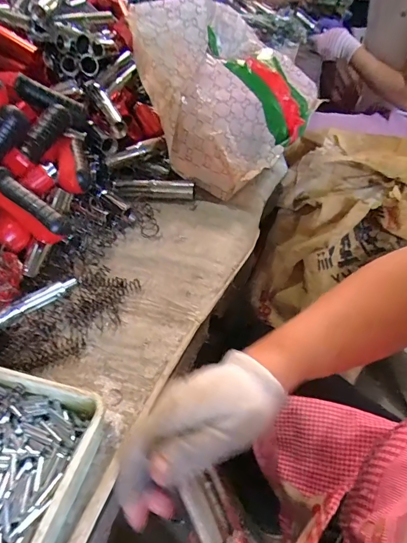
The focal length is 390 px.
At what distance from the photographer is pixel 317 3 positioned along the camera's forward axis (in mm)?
1608

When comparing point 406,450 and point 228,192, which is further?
point 228,192

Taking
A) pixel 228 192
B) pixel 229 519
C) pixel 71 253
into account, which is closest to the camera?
pixel 229 519

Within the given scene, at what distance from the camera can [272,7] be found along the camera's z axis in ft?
4.795

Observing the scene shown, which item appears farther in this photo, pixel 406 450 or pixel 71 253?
pixel 71 253

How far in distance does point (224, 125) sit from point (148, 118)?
178 mm

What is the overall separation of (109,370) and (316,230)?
45.9 centimetres

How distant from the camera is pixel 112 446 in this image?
33.4 cm

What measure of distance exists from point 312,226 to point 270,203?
91 mm

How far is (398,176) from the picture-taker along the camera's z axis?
0.655 m

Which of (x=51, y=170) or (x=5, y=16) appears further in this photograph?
(x=5, y=16)

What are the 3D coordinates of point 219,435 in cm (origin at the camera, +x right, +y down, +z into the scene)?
(1.0, 10.1, 23.4)

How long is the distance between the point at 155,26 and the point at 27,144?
23.9cm

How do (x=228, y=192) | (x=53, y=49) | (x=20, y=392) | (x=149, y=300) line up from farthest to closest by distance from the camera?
(x=53, y=49), (x=228, y=192), (x=149, y=300), (x=20, y=392)

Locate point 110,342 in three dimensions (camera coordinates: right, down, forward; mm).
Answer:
(-101, 77, 416)

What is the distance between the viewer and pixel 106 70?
0.738 meters

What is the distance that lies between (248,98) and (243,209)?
159 millimetres

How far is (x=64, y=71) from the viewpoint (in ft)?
2.197

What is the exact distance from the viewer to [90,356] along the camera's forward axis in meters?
0.405

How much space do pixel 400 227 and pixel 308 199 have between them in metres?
0.177

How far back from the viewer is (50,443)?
0.313 m

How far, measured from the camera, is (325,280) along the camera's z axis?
0.723 meters

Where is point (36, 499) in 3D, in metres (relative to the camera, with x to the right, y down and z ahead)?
(-0.122, 0.167, 0.277)
